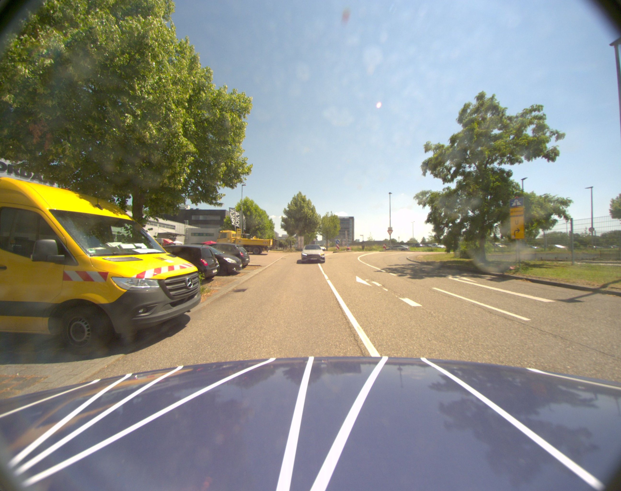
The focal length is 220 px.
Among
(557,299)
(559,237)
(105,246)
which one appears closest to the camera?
(105,246)

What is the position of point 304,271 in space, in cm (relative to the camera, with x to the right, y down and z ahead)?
(-45, 140, 1290)

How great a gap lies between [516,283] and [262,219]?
4192 centimetres

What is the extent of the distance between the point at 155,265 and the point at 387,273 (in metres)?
10.9

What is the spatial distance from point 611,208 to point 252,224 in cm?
5441

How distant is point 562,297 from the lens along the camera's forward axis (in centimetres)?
638

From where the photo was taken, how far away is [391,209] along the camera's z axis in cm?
3054

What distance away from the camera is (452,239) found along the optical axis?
461 inches

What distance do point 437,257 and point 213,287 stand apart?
19.5 meters

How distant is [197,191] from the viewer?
694cm

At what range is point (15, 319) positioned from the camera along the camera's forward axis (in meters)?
2.95

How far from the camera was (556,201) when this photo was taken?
9.95 meters

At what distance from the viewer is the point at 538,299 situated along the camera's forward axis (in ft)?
20.8

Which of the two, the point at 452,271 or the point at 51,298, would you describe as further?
the point at 452,271

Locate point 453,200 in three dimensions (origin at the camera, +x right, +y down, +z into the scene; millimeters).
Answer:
(8336, -2792, 12828)

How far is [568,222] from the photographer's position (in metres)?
9.95

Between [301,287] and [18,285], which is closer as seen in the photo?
[18,285]

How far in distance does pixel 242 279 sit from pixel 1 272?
7.51 meters

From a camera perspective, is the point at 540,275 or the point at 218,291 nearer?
the point at 218,291

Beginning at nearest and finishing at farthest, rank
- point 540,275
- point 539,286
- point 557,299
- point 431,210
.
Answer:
point 557,299 < point 539,286 < point 540,275 < point 431,210

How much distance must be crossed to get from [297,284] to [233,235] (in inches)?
834

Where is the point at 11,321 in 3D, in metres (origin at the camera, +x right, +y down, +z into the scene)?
(-4.05, 0.99, 2.94)

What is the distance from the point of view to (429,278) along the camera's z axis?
33.3ft
